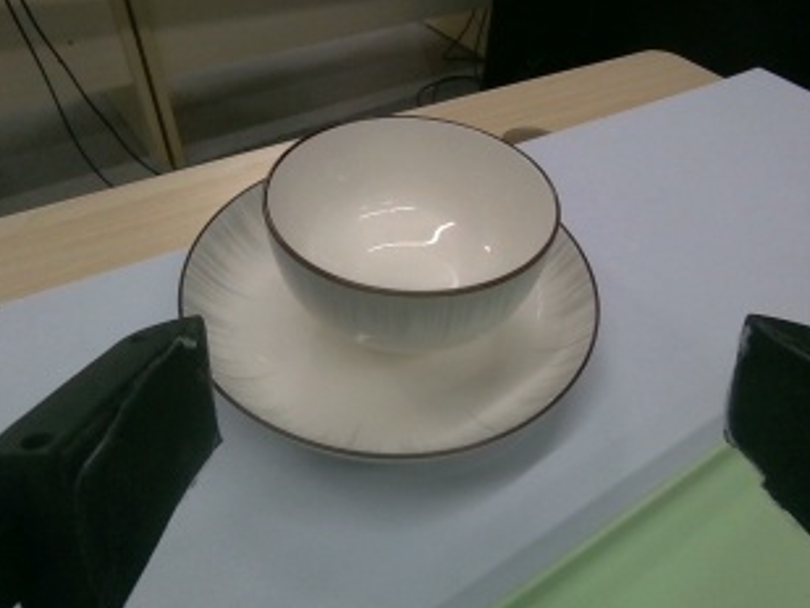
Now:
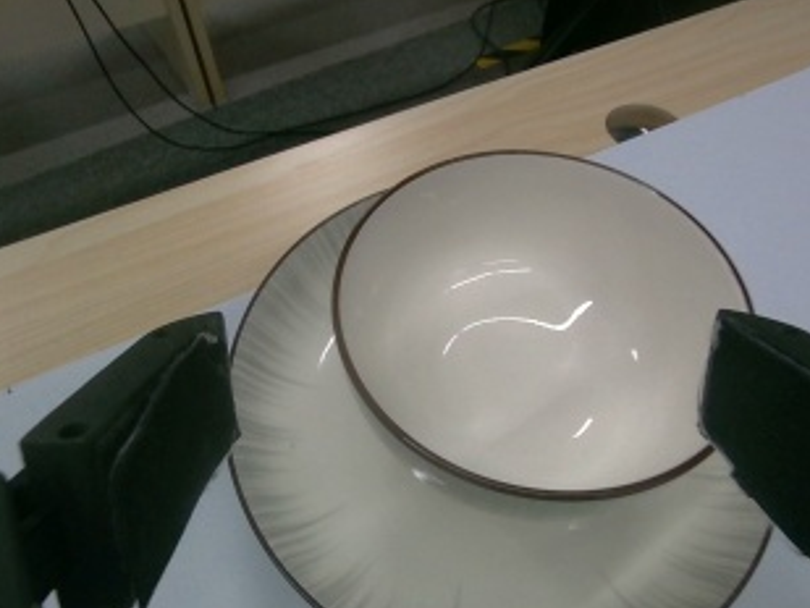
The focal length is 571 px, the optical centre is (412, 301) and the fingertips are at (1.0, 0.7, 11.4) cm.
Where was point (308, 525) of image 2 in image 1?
[248, 379]
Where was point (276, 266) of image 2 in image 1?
[223, 207]
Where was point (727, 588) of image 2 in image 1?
[547, 402]
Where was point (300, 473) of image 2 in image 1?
[242, 350]
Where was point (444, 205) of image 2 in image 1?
[347, 151]
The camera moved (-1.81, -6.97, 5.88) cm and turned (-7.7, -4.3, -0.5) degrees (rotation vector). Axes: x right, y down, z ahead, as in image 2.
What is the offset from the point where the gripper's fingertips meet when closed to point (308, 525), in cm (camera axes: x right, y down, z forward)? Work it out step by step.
Same point in image 1: (248, 379)
Lens distortion: small
With the camera's turn undone = (248, 379) rotated by (7.7, 4.3, 0.5) degrees = (294, 300)
Parallax in y = 300 − 525 = -225 px
Pixels from centre = 300 − 301 = -1 px
Depth = (focal length × move down − pixels from centre × move ahead) / parallax = (571 × (-6.97) − (-1) × 5.88) / (-225) = (-3979.87 − (-5.88)) / (-225) = -3973.99 / (-225) = 17.7 cm
Right of the camera = (x − centre x) × depth / focal length = (308 − 412) × 17.7 / 571 = -3.2 cm
Down from the camera = (y − centre y) × depth / focal length = (525 − 301) × 17.7 / 571 = 6.9 cm
From the fingertips = (right, down, depth) − fingertips = (-3.2, 6.9, 17.7) − (1.0, 0.7, 11.4) = (-4.2, 6.2, 6.3) cm
Between the fingers? no
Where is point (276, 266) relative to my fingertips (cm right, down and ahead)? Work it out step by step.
Same point in image 1: (223, 207)
Lens distortion: small
With the camera's turn undone = (223, 207) rotated by (7.7, 4.3, 0.5) degrees = (266, 127)
Parallax in y = 127 − 266 = -139 px
Pixels from centre = 127 − 301 = -174 px
Depth = (focal length × move down − pixels from centre × move ahead) / parallax = (571 × (-6.97) − (-174) × 5.88) / (-139) = (-3979.87 − (-1023.12)) / (-139) = -2956.75 / (-139) = 21.3 cm
Right of the camera = (x − centre x) × depth / focal length = (276 − 412) × 21.3 / 571 = -5.1 cm
Down from the camera = (y − centre y) × depth / focal length = (266 − 301) × 21.3 / 571 = -1.3 cm
From the fingertips = (right, down, depth) − fingertips = (-5.1, -1.3, 21.3) − (1.0, 0.7, 11.4) = (-6.1, -2.0, 9.9) cm
Between the fingers? no
